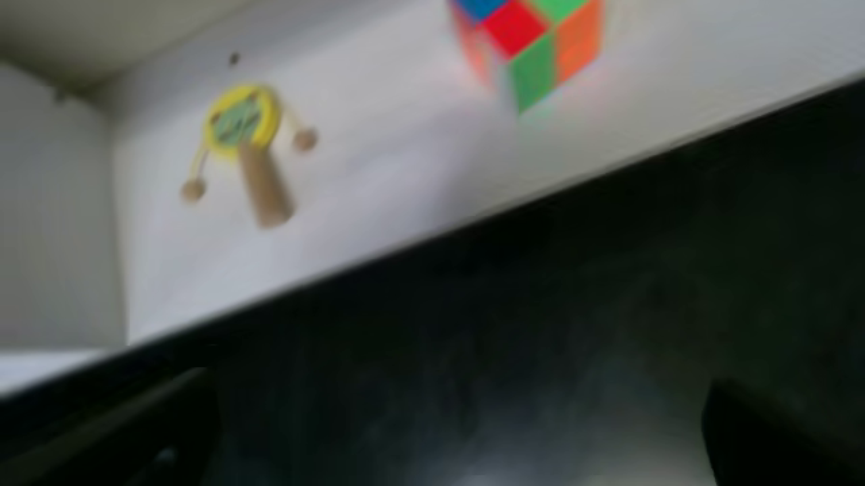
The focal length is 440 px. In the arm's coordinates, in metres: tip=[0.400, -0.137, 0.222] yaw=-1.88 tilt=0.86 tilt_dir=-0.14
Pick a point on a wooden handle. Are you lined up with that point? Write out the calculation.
Wooden handle: at (268, 197)
Where the gripper would land if lowered straight down: (518, 363)
Gap right in the picture ≈ -0.154 m
Gap up in the picture ≈ 0.105 m
Picture right, in the arm's axes = (cos(yaw), sin(yaw)) = (cos(-1.88), sin(-1.88)) = (-0.304, -0.953)
Picture up, in the arm's axes = (-sin(yaw), cos(yaw)) = (0.953, -0.304)
Move = gap right * picture right + gap up * picture up = -0.154 * (-0.304, -0.953) + 0.105 * (0.953, -0.304) = (0.147, 0.115) m
New position = tip + move = (0.400, -0.137) + (0.147, 0.115) = (0.547, -0.022) m
Distance to move = sqrt(0.147^2 + 0.115^2) = 0.187 m
Lined up (within 0.02 m)? 0.187 >= 0.02, so no
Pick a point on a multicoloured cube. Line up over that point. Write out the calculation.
Multicoloured cube: at (530, 39)
Where the gripper would land if lowered straight down: (518, 363)
Gap right in the picture ≈ 0.021 m
Gap up in the picture ≈ 0.164 m
Picture right, in the arm's axes = (cos(yaw), sin(yaw)) = (cos(-1.88), sin(-1.88)) = (-0.304, -0.953)
Picture up, in the arm's axes = (-sin(yaw), cos(yaw)) = (0.953, -0.304)
Move = gap right * picture right + gap up * picture up = 0.021 * (-0.304, -0.953) + 0.164 * (0.953, -0.304) = (0.150, -0.070) m
New position = tip + move = (0.400, -0.137) + (0.150, -0.070) = (0.550, -0.207) m
Distance to move = sqrt(0.150^2 + (-0.070)^2) = 0.166 m
Already lined up (within 0.02 m)? 0.166 >= 0.02, so no
